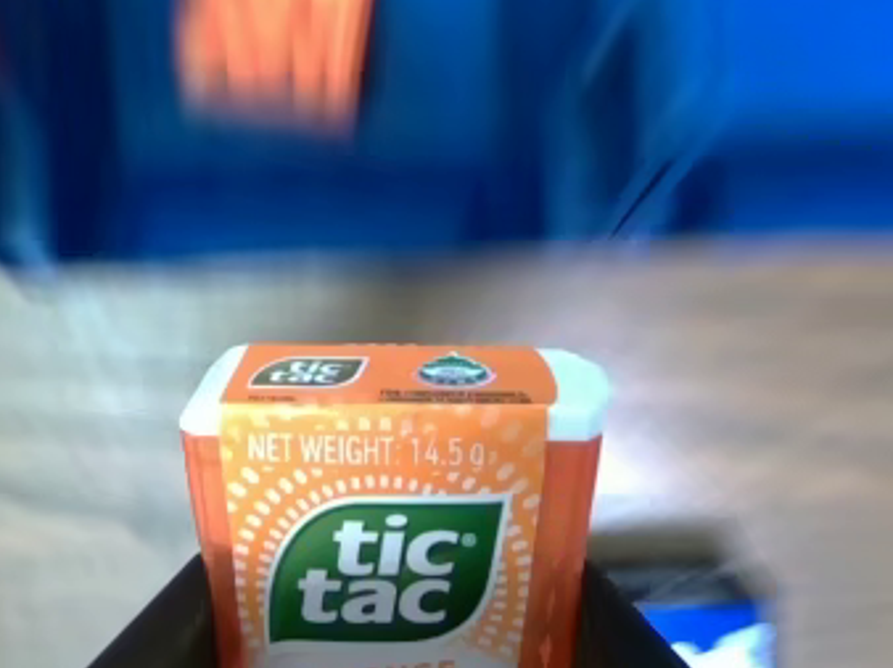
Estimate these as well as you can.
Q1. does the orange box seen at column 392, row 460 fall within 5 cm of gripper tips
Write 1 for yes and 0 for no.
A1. 1

